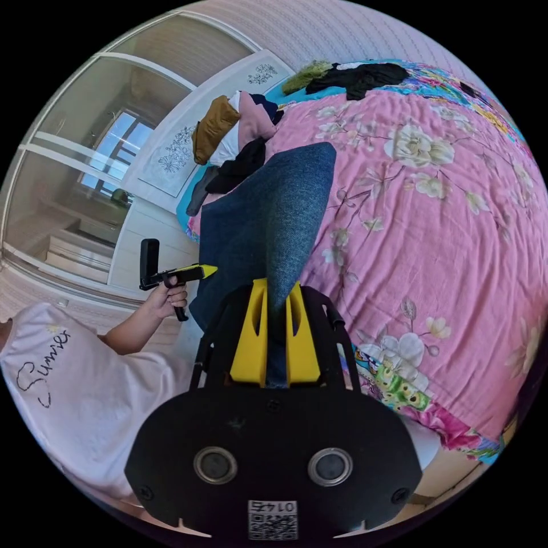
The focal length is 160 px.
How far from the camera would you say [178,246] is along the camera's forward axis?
133.2 cm

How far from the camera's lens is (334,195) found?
28.8 cm

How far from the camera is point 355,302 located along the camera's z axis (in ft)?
0.74

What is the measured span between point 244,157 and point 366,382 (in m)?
0.71

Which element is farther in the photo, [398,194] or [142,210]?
[142,210]

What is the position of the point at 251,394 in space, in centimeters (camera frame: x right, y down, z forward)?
(-0.8, 4.0, 4.7)

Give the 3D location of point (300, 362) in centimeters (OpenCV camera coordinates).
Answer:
(1.2, 3.6, 6.3)

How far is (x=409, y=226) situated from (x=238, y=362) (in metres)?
0.29

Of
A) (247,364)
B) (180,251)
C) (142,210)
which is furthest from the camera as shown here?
(180,251)

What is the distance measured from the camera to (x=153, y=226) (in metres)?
1.09

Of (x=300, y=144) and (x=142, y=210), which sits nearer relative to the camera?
(x=300, y=144)

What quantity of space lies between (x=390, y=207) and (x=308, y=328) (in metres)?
0.28

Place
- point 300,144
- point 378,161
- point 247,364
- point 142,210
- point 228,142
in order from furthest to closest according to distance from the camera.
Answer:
point 142,210 → point 228,142 → point 300,144 → point 378,161 → point 247,364

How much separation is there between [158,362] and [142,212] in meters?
1.31

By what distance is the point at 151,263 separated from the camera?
11.47 inches

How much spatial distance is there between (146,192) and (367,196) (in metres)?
1.32

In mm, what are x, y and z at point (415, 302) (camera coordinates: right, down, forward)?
(196, 32, 168)

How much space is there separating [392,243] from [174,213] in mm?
1324

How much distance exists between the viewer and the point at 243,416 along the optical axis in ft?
0.13

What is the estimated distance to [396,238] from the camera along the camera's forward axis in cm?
20.4

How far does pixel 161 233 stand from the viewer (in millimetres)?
1167

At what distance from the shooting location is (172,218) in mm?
1169

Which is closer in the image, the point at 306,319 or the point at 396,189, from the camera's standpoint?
the point at 306,319
